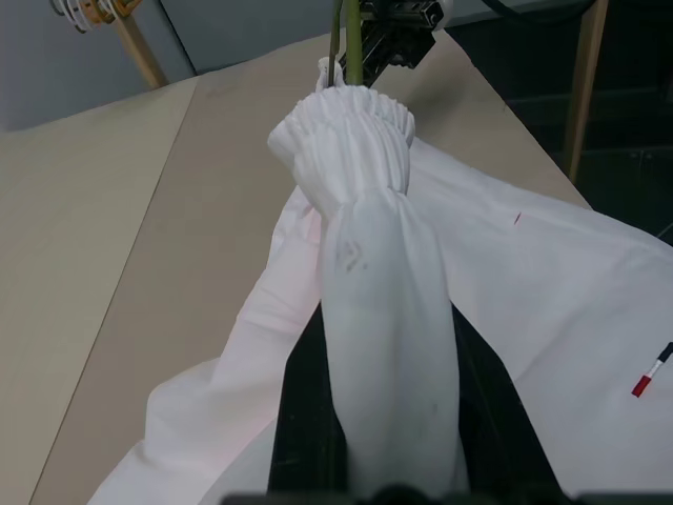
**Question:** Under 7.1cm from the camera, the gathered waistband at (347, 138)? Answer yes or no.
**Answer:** No.

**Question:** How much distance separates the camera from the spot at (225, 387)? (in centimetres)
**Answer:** About 21cm from the camera.

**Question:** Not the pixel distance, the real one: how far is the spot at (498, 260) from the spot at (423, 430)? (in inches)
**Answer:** Roughly 8in in a straight line.

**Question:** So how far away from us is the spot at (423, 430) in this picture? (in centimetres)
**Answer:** Somewhere near 6cm.

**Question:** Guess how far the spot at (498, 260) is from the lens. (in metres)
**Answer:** Roughly 0.24m from the viewpoint.

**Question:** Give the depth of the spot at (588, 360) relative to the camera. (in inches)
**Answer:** Looks like 8in.

